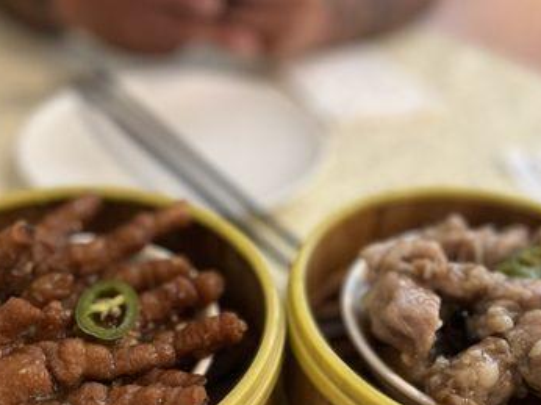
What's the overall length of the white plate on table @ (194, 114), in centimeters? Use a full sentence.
Along its longest axis, the white plate on table @ (194, 114) measures 15.7 centimeters.
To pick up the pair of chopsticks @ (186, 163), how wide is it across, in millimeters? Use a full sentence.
The physical width of the pair of chopsticks @ (186, 163) comes out to 16 millimeters.
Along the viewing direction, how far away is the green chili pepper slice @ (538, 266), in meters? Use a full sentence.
In camera coordinates, the green chili pepper slice @ (538, 266) has a depth of 0.412 meters.
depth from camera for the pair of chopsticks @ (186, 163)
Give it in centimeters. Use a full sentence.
From the viewpoint of this photo, the pair of chopsticks @ (186, 163) is 55.8 centimeters away.
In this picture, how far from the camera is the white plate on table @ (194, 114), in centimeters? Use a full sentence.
Looking through the camera, the white plate on table @ (194, 114) is about 60.4 centimeters away.
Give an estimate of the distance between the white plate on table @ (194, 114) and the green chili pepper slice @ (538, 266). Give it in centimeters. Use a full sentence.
The white plate on table @ (194, 114) and the green chili pepper slice @ (538, 266) are 25.4 centimeters apart.
